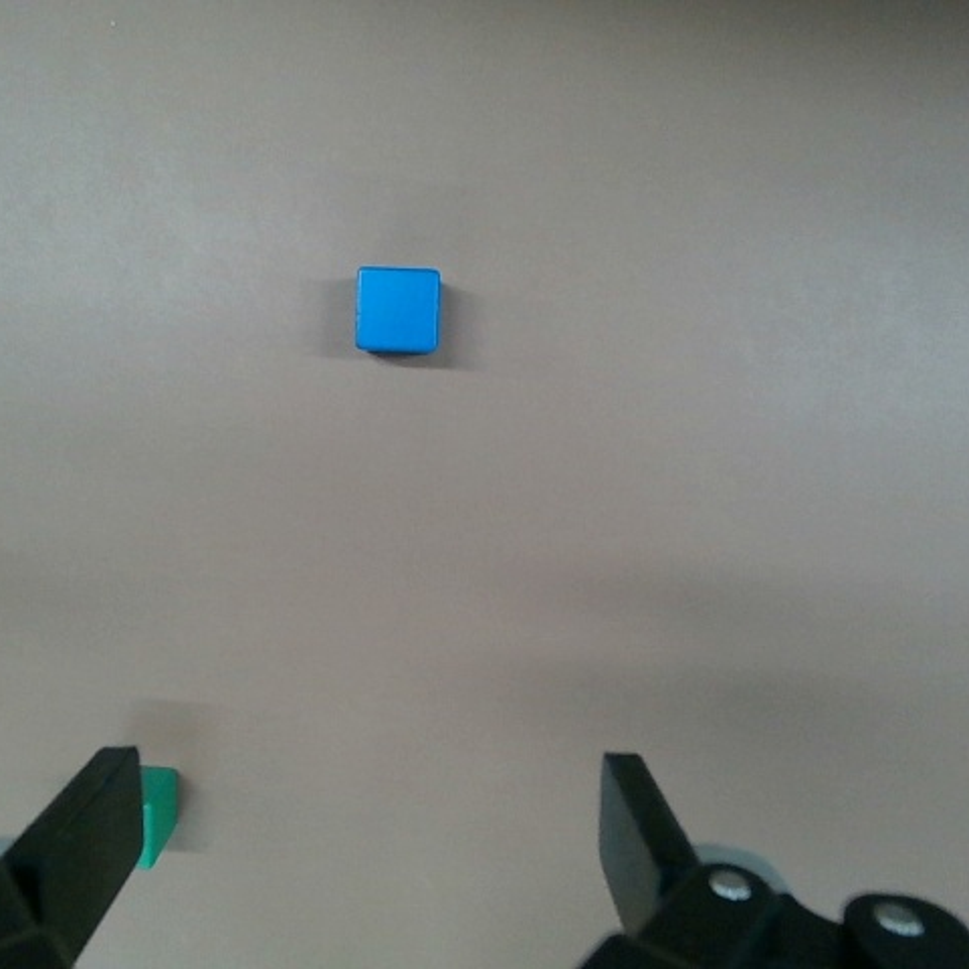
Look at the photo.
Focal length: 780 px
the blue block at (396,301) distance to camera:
0.48 m.
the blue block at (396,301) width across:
0.05 m.
